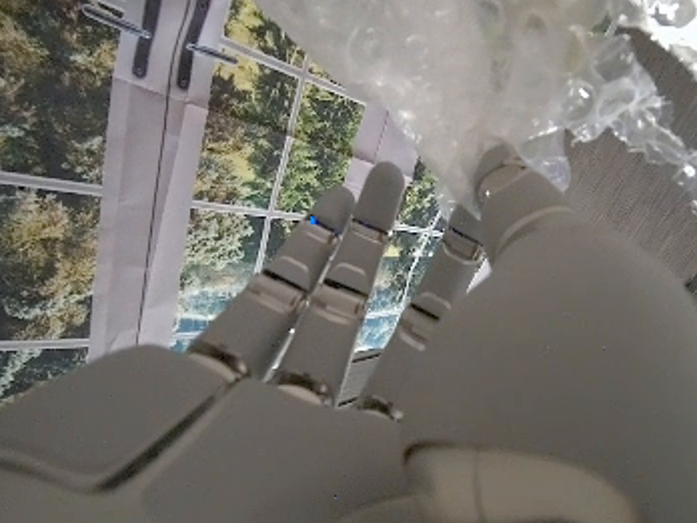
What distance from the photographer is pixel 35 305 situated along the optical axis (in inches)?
25.36

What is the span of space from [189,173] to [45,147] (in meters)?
0.144

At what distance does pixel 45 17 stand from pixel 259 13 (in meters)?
0.214

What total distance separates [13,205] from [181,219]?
0.167 m

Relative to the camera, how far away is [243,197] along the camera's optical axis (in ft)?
2.356

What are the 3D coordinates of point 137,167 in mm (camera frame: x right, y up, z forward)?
(-251, 104, 634)

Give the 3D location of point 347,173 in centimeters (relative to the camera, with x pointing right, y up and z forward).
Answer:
(0.5, 13.7, 79.3)

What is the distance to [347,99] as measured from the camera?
73.4cm

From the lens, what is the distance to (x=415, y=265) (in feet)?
3.322

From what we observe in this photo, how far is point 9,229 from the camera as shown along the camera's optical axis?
23.65 inches

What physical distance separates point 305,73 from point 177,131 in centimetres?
18.7

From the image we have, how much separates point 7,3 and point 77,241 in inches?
9.21

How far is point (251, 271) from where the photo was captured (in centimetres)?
77.5

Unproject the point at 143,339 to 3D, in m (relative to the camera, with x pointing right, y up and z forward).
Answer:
(-0.290, -0.110, 0.726)

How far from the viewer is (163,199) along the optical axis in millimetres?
664

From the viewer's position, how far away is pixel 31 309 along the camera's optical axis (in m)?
0.644

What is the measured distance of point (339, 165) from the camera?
77.9cm
